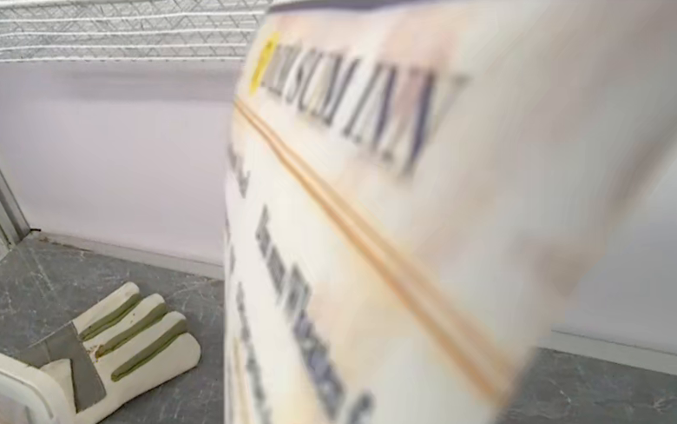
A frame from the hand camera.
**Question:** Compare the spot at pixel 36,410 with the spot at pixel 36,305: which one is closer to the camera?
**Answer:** spot at pixel 36,410

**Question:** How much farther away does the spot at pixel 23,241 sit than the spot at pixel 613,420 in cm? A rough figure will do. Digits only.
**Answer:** 26

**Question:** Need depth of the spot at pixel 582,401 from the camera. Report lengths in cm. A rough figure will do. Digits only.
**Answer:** 45

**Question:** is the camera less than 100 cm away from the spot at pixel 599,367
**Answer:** yes

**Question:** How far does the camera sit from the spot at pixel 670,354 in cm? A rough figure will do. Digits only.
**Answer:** 46

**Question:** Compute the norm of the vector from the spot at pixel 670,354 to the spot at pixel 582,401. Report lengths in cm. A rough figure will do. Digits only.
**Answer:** 7

